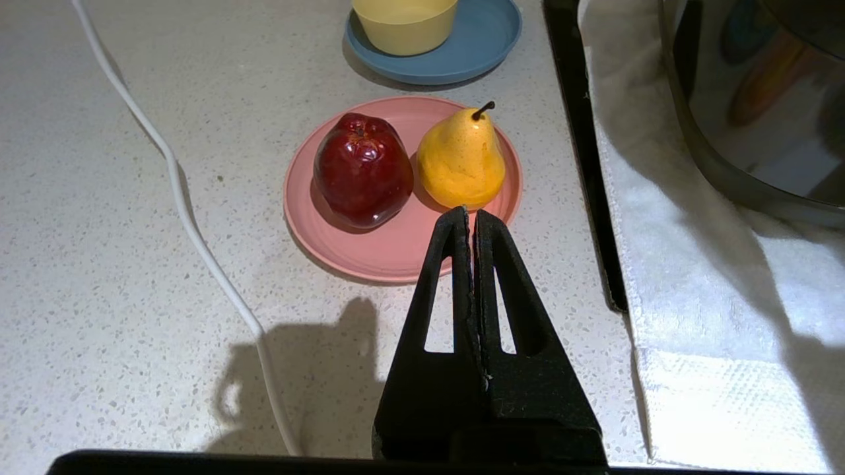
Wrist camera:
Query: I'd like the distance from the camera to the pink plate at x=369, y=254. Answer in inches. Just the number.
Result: 12.8
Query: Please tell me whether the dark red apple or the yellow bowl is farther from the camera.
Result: yellow bowl
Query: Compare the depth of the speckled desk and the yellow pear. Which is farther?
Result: speckled desk
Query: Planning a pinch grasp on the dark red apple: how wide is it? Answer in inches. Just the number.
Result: 2.9
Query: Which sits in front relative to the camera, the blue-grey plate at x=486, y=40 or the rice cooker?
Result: rice cooker
